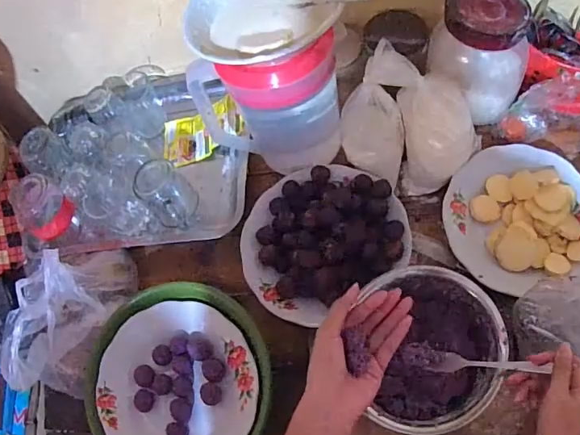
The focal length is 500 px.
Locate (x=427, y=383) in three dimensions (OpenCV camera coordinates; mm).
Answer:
(147, 178, 501)

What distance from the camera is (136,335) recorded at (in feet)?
1.956

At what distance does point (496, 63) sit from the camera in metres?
0.593

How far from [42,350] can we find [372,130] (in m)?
0.517

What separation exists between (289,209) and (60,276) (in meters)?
0.298

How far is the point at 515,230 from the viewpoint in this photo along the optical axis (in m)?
0.566

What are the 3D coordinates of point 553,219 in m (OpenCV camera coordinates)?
(0.328, -0.007, 0.563)

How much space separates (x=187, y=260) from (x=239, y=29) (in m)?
0.341

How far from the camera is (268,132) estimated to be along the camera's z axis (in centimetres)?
60.9

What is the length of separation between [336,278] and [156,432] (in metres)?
0.285

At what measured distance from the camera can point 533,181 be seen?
0.575 metres

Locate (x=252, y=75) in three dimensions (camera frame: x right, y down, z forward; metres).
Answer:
(-0.045, -0.154, 0.523)

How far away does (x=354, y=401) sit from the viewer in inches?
15.89

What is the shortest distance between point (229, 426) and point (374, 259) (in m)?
0.257

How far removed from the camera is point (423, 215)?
63.3cm

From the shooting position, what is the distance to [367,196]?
0.609 meters

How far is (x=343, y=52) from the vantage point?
65.4 centimetres
